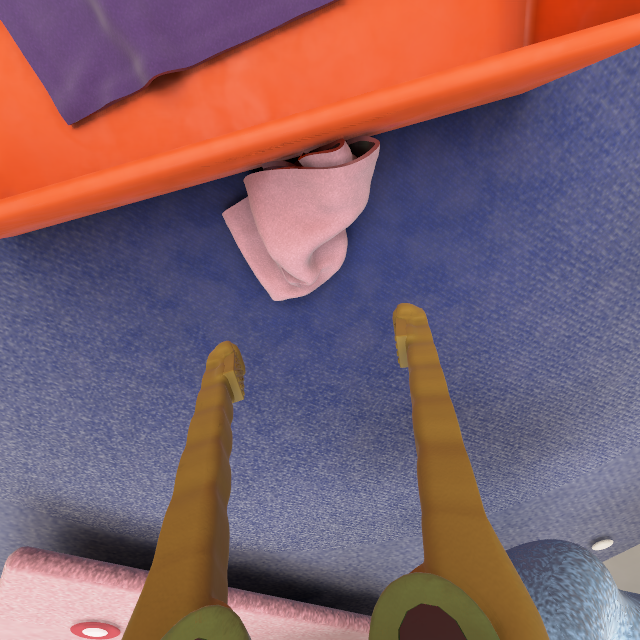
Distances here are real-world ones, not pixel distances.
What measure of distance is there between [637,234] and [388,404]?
420 millimetres

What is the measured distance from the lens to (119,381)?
16.90 inches

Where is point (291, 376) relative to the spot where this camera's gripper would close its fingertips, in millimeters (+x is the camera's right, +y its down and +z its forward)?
(-45, 80, 268)

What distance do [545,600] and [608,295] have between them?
1.325ft

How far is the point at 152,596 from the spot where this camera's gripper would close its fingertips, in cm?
13.2

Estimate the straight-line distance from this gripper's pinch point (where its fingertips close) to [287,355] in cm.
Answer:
25.8

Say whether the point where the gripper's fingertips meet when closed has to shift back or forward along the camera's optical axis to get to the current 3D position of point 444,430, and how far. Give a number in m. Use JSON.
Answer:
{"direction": "back", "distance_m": 0.099}

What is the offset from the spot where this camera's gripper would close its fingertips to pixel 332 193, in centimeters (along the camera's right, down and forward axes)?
(1.4, -13.3, 8.5)

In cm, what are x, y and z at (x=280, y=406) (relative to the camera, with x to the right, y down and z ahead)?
(-6.9, 15.0, 46.9)

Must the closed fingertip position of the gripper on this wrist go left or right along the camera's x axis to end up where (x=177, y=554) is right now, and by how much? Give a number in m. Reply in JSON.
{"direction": "left", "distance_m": 0.028}

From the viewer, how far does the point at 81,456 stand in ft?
1.641

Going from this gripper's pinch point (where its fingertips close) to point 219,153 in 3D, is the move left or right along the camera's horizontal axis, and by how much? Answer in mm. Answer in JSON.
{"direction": "left", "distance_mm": 66}

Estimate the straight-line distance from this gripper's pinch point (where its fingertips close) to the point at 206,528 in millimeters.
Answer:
119

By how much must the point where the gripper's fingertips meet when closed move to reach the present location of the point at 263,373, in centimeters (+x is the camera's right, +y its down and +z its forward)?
(-8.9, 7.4, 26.3)

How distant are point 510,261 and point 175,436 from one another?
61.0cm

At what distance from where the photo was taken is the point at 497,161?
0.316m

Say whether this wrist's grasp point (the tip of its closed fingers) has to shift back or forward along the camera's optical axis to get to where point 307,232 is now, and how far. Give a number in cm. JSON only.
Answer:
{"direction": "forward", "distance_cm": 11.2}

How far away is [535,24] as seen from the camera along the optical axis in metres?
0.252

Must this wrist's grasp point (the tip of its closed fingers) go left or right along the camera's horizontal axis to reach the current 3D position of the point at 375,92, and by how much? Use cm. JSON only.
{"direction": "right", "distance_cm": 3.7}

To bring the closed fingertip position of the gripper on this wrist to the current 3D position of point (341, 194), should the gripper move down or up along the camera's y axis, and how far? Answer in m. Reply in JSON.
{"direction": "up", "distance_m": 0.133}
